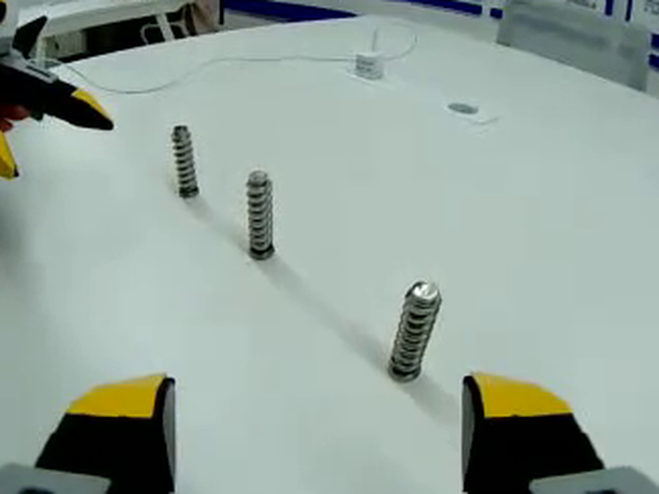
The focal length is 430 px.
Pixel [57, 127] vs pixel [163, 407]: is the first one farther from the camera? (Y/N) Y
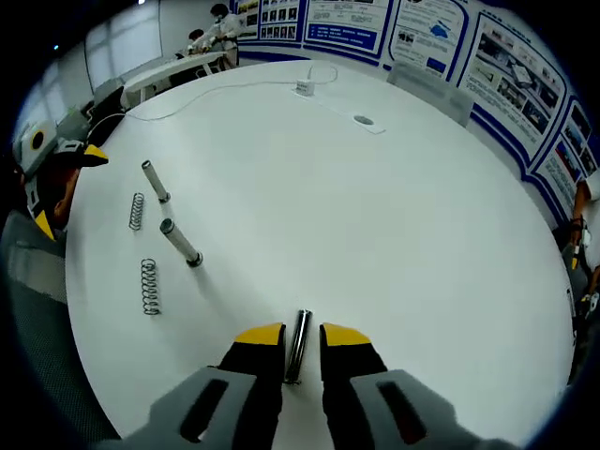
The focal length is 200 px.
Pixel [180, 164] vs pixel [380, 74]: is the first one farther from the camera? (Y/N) N
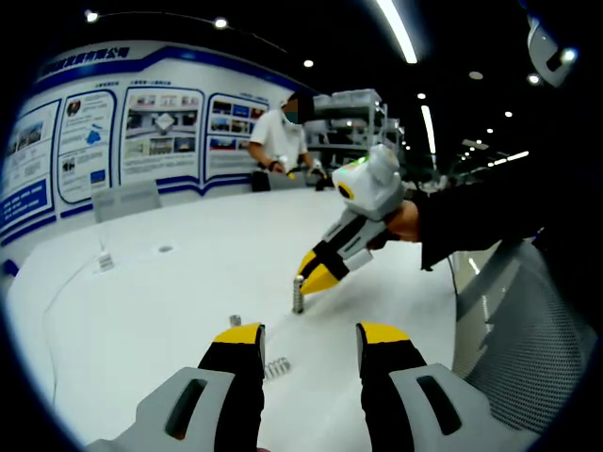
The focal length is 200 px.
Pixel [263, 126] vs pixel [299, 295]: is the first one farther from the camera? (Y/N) Y
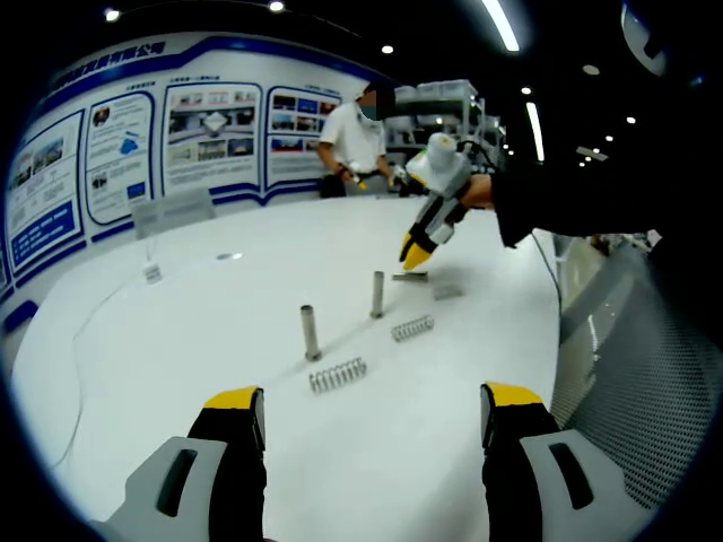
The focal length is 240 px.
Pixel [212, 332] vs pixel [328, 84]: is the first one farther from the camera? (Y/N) N
